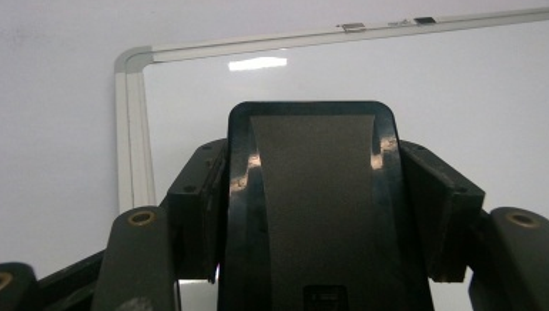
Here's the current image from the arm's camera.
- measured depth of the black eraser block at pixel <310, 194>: 0.08 meters.
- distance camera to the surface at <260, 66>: 0.23 meters.
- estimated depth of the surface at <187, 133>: 0.19 meters.
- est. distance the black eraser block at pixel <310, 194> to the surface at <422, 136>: 0.16 meters.
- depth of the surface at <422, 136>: 0.21 meters.
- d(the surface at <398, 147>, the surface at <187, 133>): 0.13 meters.
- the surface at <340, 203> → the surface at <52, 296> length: 0.07 meters.
